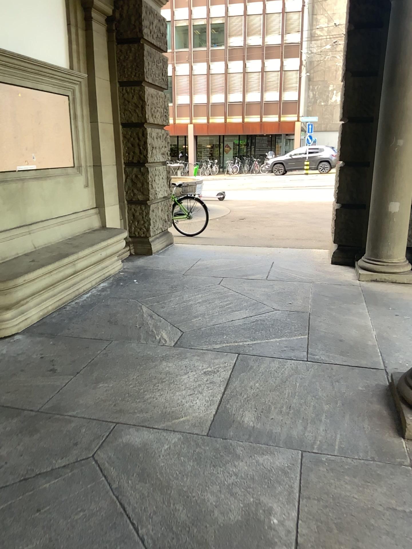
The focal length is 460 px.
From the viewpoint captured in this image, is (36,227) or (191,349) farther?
(36,227)

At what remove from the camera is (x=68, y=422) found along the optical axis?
8.09ft

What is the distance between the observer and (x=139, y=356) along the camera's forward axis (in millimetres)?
3256

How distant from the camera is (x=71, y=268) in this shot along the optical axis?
4.38m

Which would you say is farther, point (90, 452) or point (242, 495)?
point (90, 452)

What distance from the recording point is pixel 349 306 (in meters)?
4.25

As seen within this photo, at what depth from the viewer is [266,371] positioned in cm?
305

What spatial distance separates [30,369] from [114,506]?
4.78 feet

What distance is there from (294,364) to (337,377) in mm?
305

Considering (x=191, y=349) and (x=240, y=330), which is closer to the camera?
(x=191, y=349)

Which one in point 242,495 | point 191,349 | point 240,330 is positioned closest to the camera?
point 242,495

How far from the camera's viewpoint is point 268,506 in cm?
190

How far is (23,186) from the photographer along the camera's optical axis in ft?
14.1

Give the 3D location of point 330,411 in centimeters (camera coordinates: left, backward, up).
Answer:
(-70, -257, -81)

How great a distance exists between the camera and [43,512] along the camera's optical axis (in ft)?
6.12

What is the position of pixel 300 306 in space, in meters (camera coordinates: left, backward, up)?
(-0.88, -4.23, -0.35)

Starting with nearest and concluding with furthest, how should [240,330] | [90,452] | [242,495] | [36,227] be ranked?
[242,495] < [90,452] < [240,330] < [36,227]

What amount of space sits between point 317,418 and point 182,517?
99 centimetres

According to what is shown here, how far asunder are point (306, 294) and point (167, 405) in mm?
2366

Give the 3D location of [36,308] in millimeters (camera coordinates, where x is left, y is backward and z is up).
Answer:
(1444, -3918, -346)

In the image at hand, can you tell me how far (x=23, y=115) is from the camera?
4.27 metres

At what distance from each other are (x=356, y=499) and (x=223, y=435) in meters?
0.70

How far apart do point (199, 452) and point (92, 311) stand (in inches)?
86.7
